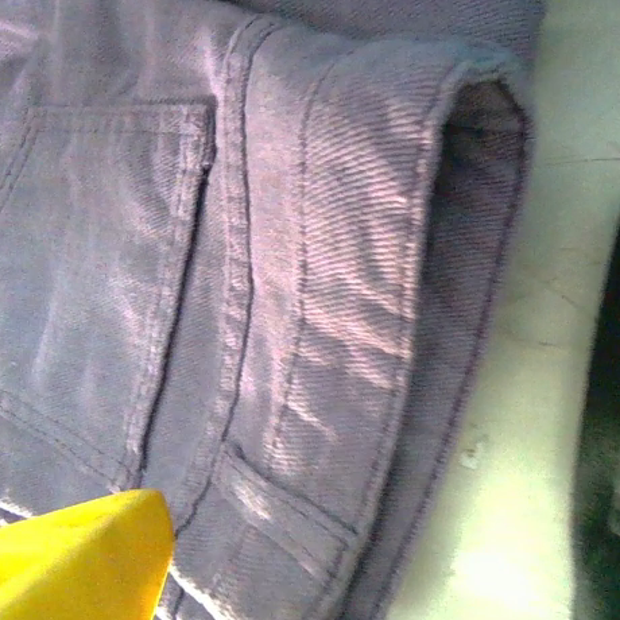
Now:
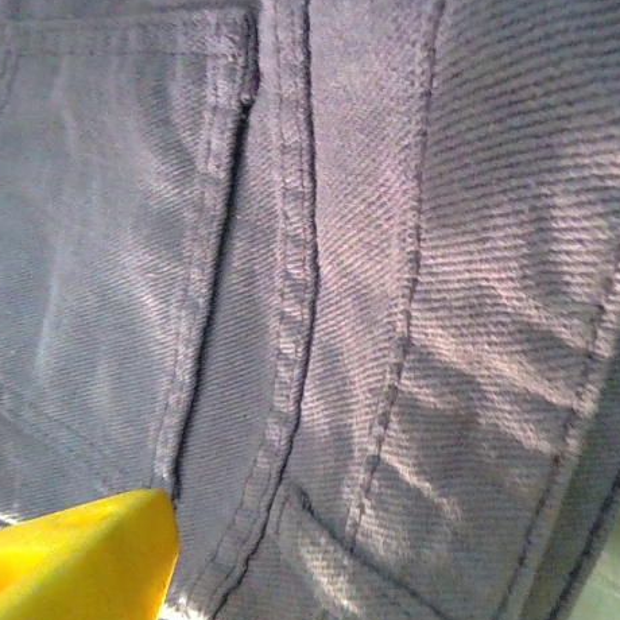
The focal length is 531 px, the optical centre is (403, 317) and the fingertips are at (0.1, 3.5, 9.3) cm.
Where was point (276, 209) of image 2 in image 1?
[225, 241]
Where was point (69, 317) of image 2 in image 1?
[63, 331]
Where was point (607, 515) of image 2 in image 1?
[446, 447]
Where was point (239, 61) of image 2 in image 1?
[202, 139]
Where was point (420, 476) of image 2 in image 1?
[311, 413]
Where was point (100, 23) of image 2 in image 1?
[104, 110]
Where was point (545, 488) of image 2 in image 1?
[387, 413]
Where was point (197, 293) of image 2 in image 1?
[166, 305]
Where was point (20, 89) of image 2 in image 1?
[36, 156]
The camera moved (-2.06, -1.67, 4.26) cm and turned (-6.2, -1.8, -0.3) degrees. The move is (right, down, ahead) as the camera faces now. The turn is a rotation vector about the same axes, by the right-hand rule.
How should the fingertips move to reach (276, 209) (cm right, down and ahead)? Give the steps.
In image 1: (225, 241)
Lens distortion: small
Without the rotation = (225, 241) rotated by (6.2, 1.8, 0.3) degrees = (240, 181)
Shift in x = 240 − 276 = -36 px
Pixels from centre = 240 − 403 = -163 px
Depth = (focal length × move right − pixels from centre × move ahead) ÷ shift = (531 × (-2.06) − (-163) × 4.26) ÷ (-36) = (-1093.86 − (-694.38)) ÷ (-36) = -399.48 ÷ (-36) = 11.1 cm
Right of the camera = (x − centre x) × depth ÷ focal length = (276 − 403) × 11.1 ÷ 531 = -2.7 cm
Down from the camera = (y − centre y) × depth ÷ focal length = (209 − 317) × 11.1 ÷ 531 = -2.3 cm
From the fingertips = (right, down, depth) − fingertips = (-2.7, -2.3, 11.1) − (0.1, 3.5, 9.3) = (-2.8, -5.8, 1.8) cm
Is that point where the fingertips would close? no
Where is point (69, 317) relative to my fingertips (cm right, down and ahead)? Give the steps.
In image 1: (63, 331)
Lens distortion: small
Without the rotation = (63, 331) rotated by (6.2, 1.8, 0.3) degrees = (85, 272)
Shift in y = 272 − 317 = -45 px
Pixels from centre = 272 − 317 = -45 px
Depth = (focal length × move down − pixels from centre × move ahead) ÷ shift = (531 × (-1.67) − (-45) × 4.26) ÷ (-45) = (-886.77 − (-191.7)) ÷ (-45) = -695.07 ÷ (-45) = 15.4 cm
Right of the camera = (x − centre x) × depth ÷ focal length = (69 − 403) × 15.4 ÷ 531 = -9.7 cm
Down from the camera = (y − centre y) × depth ÷ focal length = (317 − 317) × 15.4 ÷ 531 = 0.0 cm
From the fingertips = (right, down, depth) − fingertips = (-9.7, 0.0, 15.4) − (0.1, 3.5, 9.3) = (-9.8, -3.5, 6.1) cm
Is that point where the fingertips would close? no
